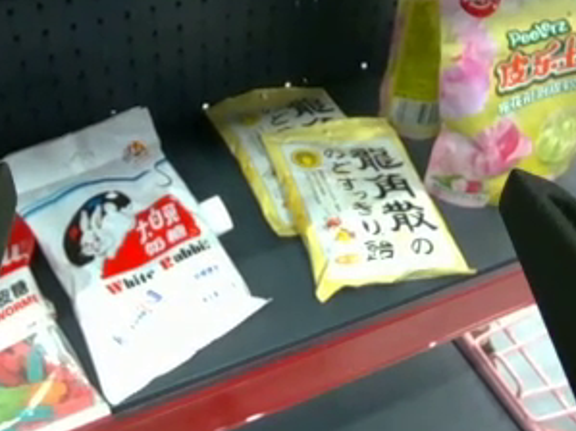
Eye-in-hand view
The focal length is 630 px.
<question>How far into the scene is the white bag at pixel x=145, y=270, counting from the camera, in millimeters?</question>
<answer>About 481 mm</answer>
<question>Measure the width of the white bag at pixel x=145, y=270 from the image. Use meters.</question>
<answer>About 0.123 m</answer>
